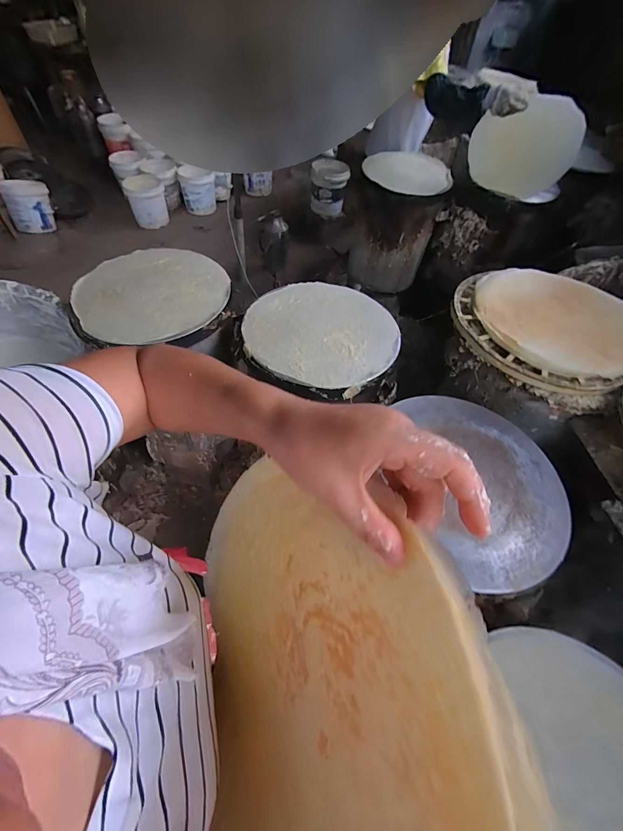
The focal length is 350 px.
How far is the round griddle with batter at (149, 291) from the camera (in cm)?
85.8
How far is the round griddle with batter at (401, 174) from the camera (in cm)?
139.5
